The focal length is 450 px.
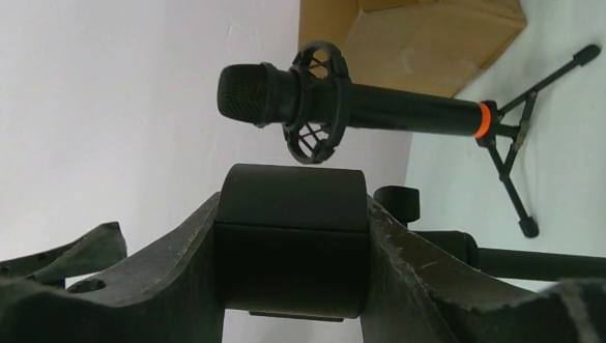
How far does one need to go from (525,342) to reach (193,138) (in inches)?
28.57

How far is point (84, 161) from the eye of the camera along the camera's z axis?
2.299 ft

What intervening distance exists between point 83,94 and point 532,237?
657 mm

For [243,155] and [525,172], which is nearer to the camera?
[525,172]

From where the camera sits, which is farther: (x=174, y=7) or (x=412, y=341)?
(x=174, y=7)

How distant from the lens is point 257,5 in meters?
0.75

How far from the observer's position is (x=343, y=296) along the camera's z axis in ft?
0.40

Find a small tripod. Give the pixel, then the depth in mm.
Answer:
(516, 199), 484 mm

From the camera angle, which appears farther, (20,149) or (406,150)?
(406,150)

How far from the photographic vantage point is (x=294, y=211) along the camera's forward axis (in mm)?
121

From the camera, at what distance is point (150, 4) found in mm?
706

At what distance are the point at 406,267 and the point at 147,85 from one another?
0.70 meters

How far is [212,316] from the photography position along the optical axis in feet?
0.38

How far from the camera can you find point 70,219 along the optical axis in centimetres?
70.2

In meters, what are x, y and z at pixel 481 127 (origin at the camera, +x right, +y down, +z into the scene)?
(0.162, -0.040, 0.406)

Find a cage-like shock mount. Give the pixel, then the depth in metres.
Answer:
(314, 104), 0.325 metres

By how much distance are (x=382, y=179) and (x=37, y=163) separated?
0.58 m

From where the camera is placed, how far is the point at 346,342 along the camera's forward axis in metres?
0.84

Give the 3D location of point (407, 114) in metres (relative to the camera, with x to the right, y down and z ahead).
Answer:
(0.087, -0.048, 0.374)
